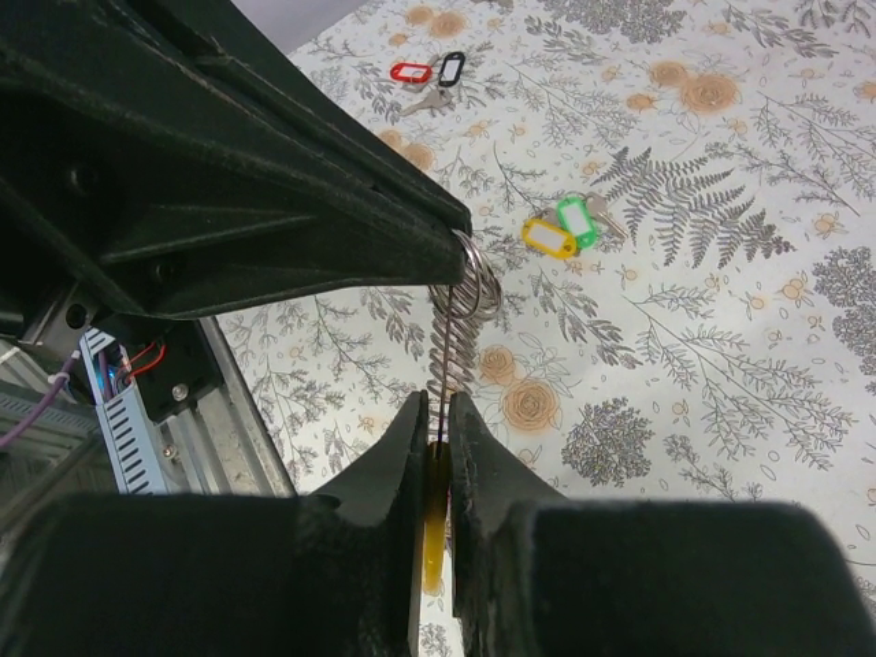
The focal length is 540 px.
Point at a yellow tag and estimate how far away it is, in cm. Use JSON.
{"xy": [545, 238], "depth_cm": 43.2}
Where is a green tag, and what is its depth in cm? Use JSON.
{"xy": [572, 215], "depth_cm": 43.5}
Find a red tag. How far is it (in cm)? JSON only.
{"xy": [418, 74], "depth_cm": 54.5}
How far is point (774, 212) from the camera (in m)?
0.40
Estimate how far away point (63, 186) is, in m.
0.10
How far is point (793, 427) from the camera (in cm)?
34.0
